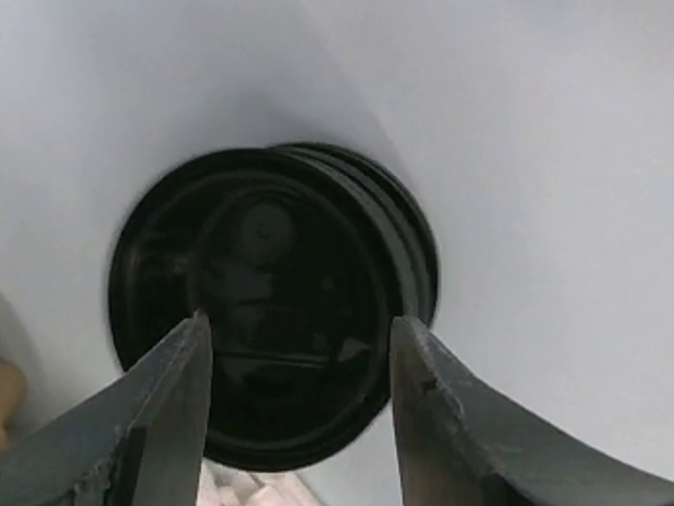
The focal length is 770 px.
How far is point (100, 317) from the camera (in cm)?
31.4
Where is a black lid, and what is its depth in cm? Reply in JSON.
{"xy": [297, 247], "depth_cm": 21.3}
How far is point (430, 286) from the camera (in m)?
0.248
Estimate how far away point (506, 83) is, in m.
0.240
